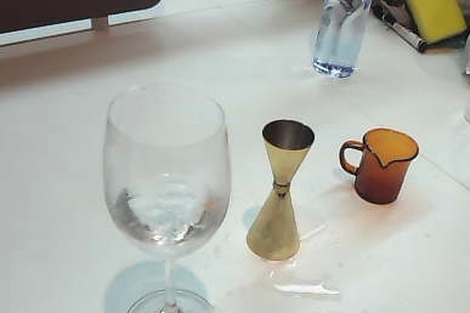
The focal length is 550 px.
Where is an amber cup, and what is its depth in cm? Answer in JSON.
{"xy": [388, 151], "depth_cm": 58.7}
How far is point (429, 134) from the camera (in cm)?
70.7
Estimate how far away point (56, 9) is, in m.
0.698
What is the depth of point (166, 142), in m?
0.344
